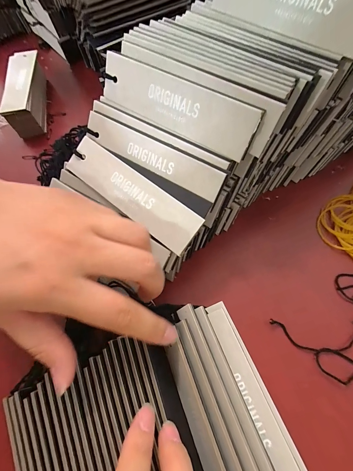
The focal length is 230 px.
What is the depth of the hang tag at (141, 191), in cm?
18.0
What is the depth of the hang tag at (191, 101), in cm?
16.2
